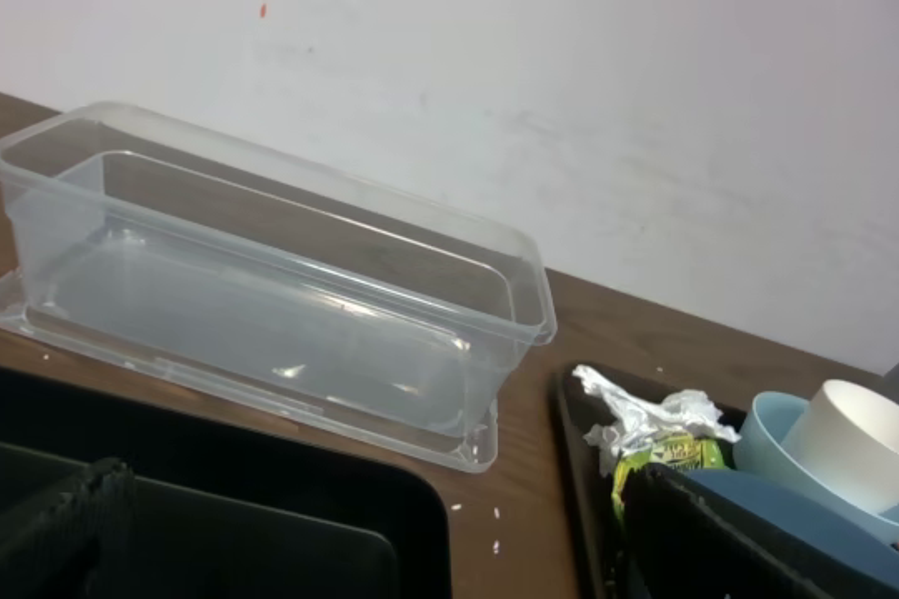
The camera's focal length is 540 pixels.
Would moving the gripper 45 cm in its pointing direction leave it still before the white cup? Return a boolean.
False

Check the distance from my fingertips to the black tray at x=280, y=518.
19.1 cm.

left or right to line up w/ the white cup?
Right.

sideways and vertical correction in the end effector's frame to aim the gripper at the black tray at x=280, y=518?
4.9 cm to the left, then 14.0 cm down.

